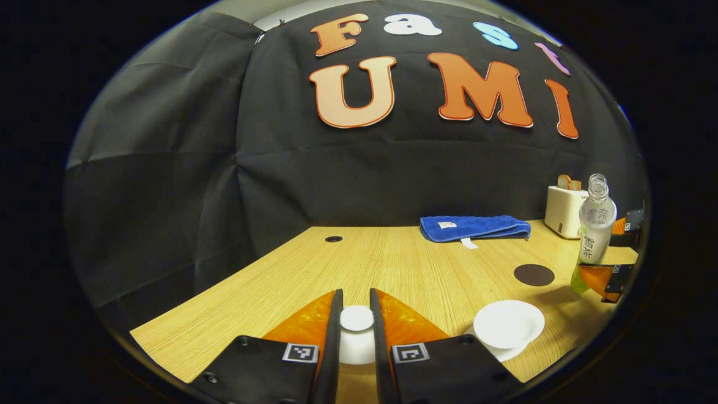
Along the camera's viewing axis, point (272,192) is 68.9 cm out.
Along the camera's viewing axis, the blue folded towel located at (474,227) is 50.3 cm out.
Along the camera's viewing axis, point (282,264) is 39.8 cm out.
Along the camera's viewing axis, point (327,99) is 57.8 cm out.
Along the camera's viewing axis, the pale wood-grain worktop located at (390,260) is 41.3 cm out.
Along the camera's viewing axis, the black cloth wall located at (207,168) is 50.2 cm out.
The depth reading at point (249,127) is 62.4 cm.
